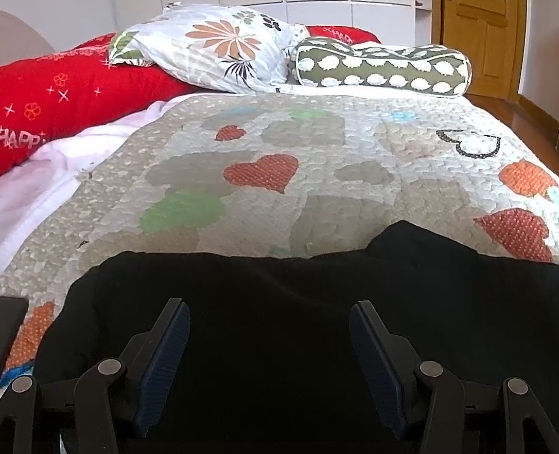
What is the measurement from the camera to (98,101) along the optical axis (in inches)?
22.74

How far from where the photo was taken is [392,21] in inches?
65.52

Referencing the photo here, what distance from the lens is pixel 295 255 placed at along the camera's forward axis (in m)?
0.266

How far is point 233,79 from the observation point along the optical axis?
0.622 m

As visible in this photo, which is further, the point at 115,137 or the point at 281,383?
the point at 115,137

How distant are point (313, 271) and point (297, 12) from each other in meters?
2.072

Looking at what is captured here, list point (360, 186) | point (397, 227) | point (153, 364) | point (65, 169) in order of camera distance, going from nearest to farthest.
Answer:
point (153, 364)
point (397, 227)
point (360, 186)
point (65, 169)

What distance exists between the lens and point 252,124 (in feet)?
1.600

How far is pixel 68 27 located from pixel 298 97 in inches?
72.01

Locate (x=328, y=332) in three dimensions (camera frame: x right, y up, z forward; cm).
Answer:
(2.9, -6.2, 17.7)

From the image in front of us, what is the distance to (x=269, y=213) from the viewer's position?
0.316 meters

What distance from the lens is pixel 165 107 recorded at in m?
0.640

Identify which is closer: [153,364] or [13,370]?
[153,364]

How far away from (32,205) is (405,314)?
19.48 inches

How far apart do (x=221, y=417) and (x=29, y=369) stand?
174 mm

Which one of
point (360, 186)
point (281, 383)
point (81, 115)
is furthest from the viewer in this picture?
point (81, 115)

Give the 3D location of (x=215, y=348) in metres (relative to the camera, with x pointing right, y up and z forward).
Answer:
(-0.035, -0.069, 0.167)

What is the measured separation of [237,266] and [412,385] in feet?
0.501

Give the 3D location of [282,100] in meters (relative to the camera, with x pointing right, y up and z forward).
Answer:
(0.007, 0.241, 0.571)

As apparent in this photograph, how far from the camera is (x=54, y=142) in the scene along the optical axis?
54.4cm

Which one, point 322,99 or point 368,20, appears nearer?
point 322,99

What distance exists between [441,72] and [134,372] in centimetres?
73.0

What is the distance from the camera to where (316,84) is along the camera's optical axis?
639mm
